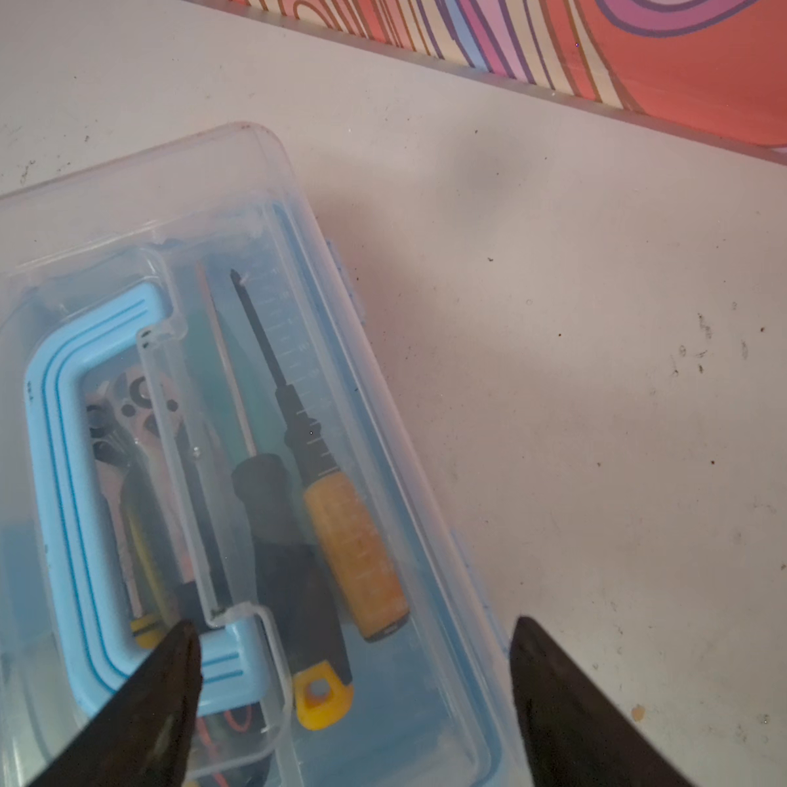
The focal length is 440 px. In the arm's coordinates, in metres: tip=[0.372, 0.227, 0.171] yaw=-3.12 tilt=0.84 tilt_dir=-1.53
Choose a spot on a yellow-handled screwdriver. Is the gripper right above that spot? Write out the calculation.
Yellow-handled screwdriver: at (353, 545)
Spot straight below the gripper: (344, 617)
Gap right in the image ~ 0.002 m
Gap up in the image ~ 0.023 m
Image right, in the arm's axes = (cos(yaw), sin(yaw)) = (cos(-3.12), sin(-3.12)) = (-1.000, -0.022)
Image up, in the arm's axes = (-sin(yaw), cos(yaw)) = (0.022, -1.000)
Move = gap right * image right + gap up * image up = 0.002 * (-1.000, -0.022) + 0.023 * (0.022, -1.000) = (-0.001, -0.023) m
New position = tip + move = (0.372, 0.227) + (-0.001, -0.023) = (0.371, 0.204) m
Length of the move = sqrt((-0.001)**2 + (-0.023)**2) = 0.023 m
Lined up (within 0.02 m)? 0.023 >= 0.02, so no
